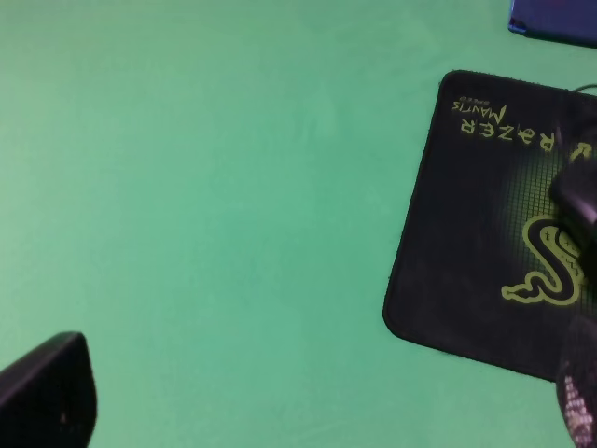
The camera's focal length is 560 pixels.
> What is the depth value of the green snake-shaped logo near 551,272? Tell me briefly.
38.3 centimetres or so.
> What distance separates the green snake-shaped logo near 551,272 from the spot at 193,177? Tell me briefly.
Roughly 26.4 centimetres.
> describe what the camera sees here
A plain green surface with a black Razer Mantis mouse pad on the right, a dark mouse partly in view on it, part of a blue object in the top right corner, and dark shapes at the lower edges.
> Looking at this photo, what's the depth of the point near 555,20? Tell me briefly.
About 50.2 centimetres from the camera.
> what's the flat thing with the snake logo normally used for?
moving a computer mouse on
> Let me check the distance from the desk near 215,205 to the point near 555,20. Tell me briefly.
About 34.2 centimetres.
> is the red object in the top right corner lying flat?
The object in the top right corner is blue, not red.
